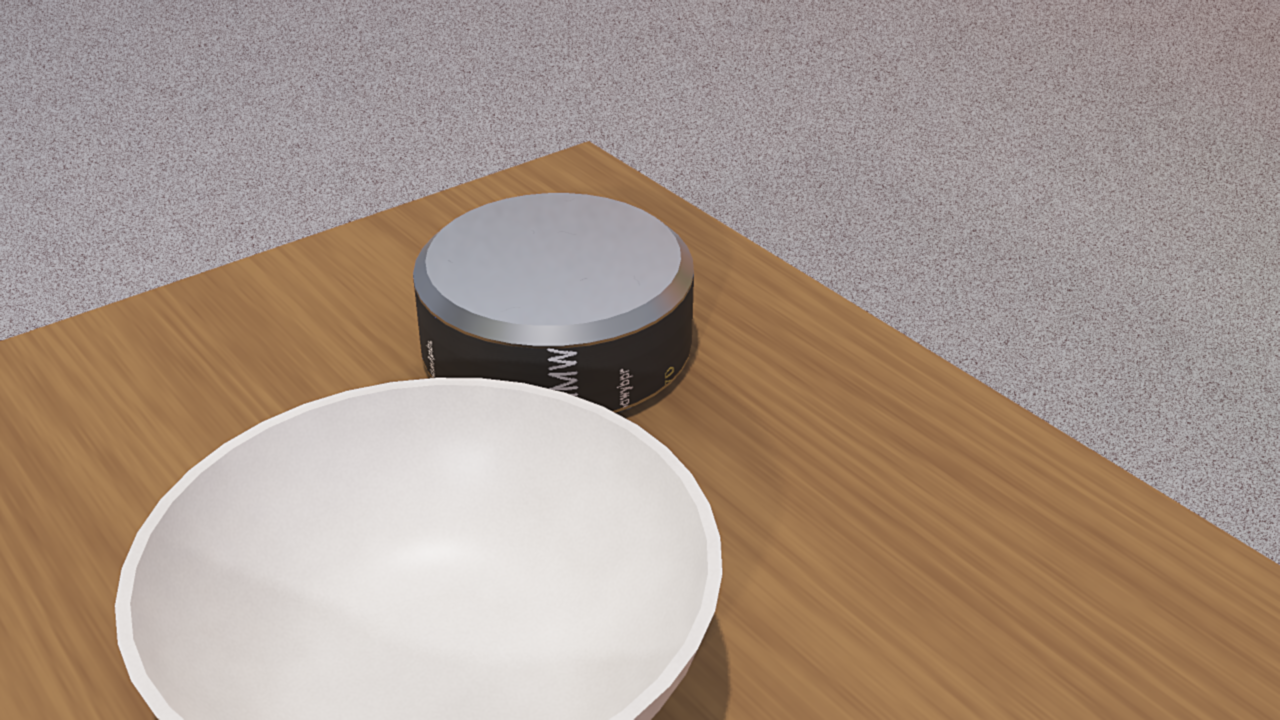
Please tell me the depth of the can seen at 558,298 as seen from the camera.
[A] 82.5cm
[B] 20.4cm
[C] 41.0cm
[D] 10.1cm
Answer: [C]
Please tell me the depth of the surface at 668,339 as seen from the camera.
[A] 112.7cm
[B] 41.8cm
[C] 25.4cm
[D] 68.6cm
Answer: [B]
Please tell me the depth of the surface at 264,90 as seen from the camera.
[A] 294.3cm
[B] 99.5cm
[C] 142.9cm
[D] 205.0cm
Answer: [D]
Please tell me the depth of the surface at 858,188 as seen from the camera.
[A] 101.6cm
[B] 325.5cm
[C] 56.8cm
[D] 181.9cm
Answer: [D]
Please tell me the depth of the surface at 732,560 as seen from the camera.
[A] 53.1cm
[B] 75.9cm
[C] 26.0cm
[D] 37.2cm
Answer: [D]
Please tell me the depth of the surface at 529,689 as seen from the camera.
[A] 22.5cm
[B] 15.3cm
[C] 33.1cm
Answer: [C]
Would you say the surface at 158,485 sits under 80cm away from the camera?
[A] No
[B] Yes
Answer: [B]
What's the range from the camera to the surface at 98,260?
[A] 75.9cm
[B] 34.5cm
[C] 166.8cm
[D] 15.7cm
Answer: [C]
